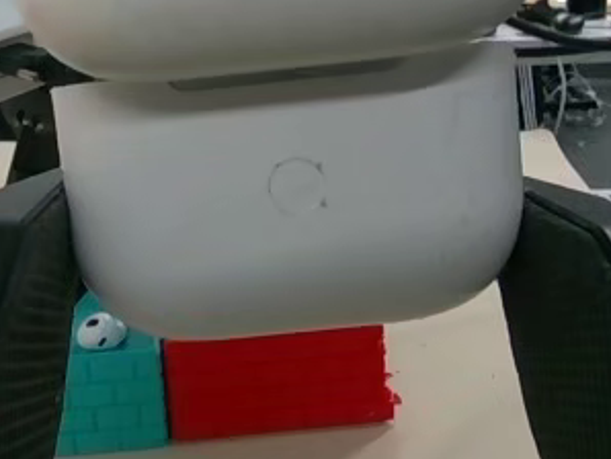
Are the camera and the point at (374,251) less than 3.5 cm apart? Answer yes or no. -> No.
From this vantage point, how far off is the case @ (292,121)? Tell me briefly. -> 8.4 cm.
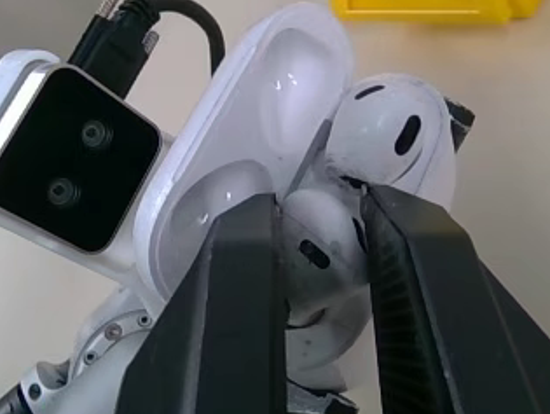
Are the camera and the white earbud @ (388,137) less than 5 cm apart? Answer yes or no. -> No.
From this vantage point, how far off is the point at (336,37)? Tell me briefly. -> 12.3 cm.
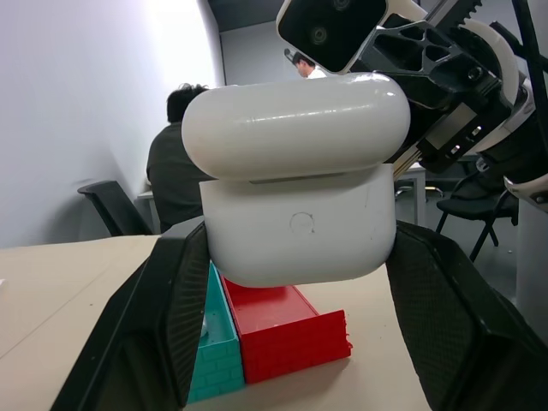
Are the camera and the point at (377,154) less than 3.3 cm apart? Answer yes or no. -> No.
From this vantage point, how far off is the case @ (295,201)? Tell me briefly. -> 8.5 cm.
